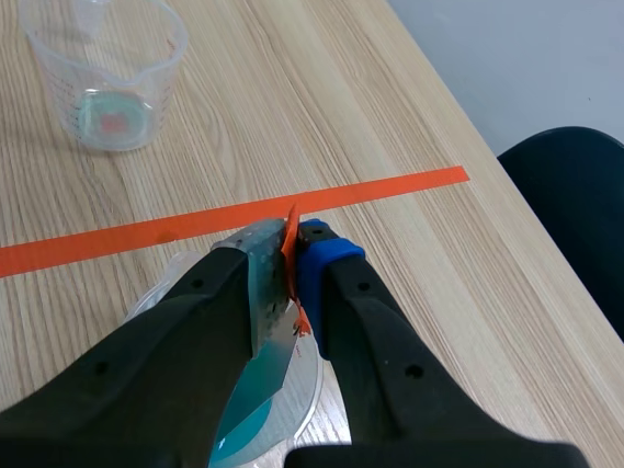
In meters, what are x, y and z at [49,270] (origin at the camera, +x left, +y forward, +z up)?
(0.163, 0.274, -0.023)

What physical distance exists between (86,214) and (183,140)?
0.099m

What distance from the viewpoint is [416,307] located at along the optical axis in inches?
13.90

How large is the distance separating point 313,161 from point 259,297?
11.59 inches

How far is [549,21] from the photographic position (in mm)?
819

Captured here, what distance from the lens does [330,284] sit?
0.333 feet

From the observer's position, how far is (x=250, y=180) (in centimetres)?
36.0

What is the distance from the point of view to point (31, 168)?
0.302 metres

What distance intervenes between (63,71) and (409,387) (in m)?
0.275

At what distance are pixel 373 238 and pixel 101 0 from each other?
0.269 meters

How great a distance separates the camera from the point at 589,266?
0.461m

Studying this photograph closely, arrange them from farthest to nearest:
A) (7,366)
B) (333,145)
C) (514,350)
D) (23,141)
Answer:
(333,145) → (514,350) → (23,141) → (7,366)

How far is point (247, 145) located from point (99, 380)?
331 millimetres

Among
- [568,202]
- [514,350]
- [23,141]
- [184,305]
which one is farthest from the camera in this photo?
[568,202]

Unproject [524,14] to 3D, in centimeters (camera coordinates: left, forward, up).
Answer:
(-42.5, 82.1, 43.9)

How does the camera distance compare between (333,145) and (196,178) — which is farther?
(333,145)

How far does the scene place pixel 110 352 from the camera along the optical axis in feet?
0.224

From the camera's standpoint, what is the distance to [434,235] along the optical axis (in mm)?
401

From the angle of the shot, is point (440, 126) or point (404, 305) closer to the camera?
point (404, 305)

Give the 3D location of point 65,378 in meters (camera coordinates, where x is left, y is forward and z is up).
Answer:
(0.035, 0.063, -0.021)

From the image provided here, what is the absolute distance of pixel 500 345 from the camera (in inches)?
14.29

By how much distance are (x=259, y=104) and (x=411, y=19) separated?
63.2 cm
